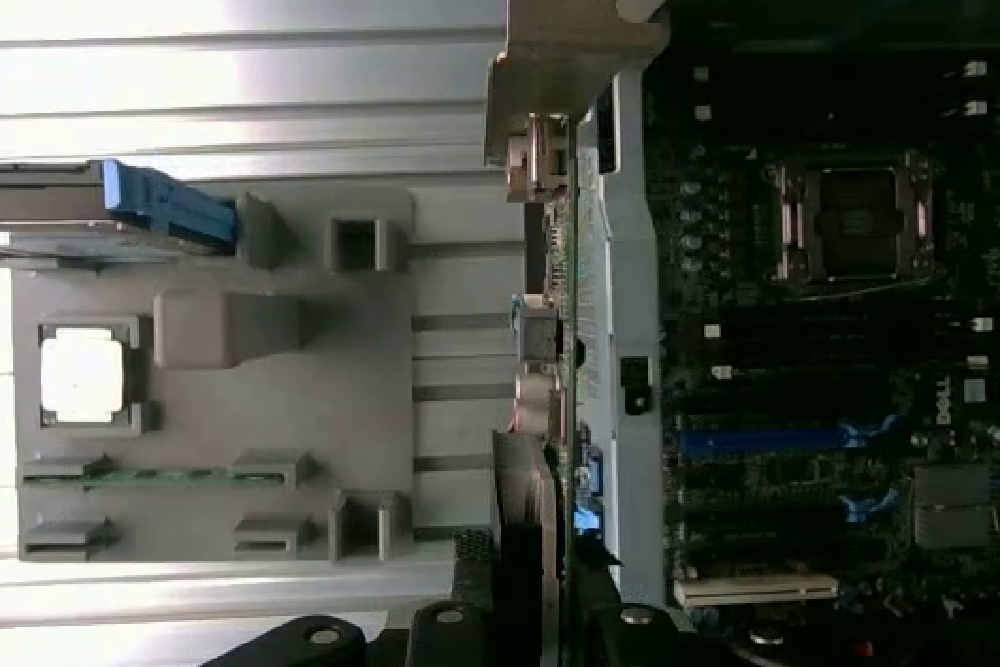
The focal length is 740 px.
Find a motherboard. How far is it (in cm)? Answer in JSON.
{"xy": [876, 219], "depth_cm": 40.0}
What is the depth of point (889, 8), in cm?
34.0
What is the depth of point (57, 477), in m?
0.383
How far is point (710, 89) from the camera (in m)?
0.397
